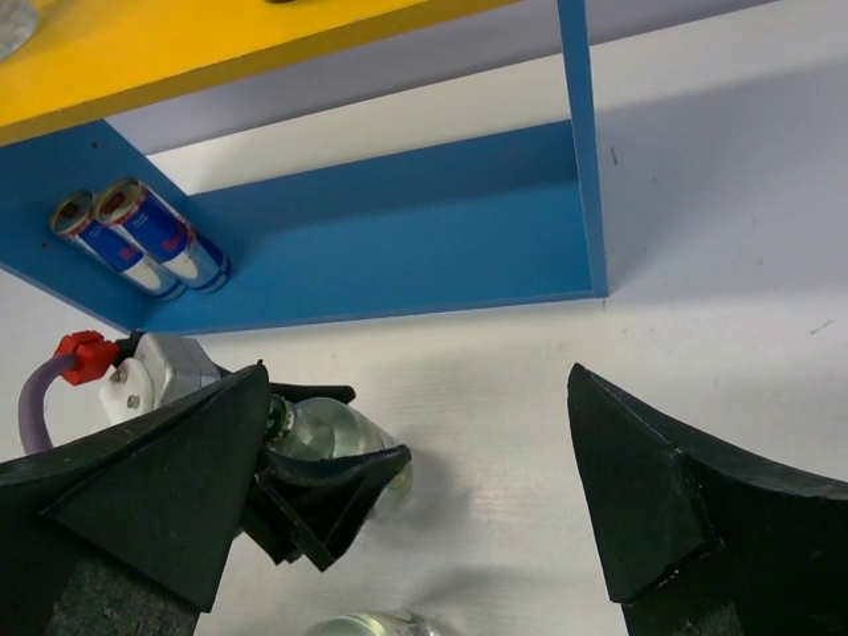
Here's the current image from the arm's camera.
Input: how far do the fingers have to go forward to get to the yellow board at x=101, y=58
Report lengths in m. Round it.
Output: approx. 0.23 m
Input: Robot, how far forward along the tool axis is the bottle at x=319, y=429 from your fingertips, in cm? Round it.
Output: approx. 6 cm
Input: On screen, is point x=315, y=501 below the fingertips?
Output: yes
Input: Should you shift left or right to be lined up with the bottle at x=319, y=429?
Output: left
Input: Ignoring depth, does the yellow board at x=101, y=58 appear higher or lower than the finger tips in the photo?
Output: higher
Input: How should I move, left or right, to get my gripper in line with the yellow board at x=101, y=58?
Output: left
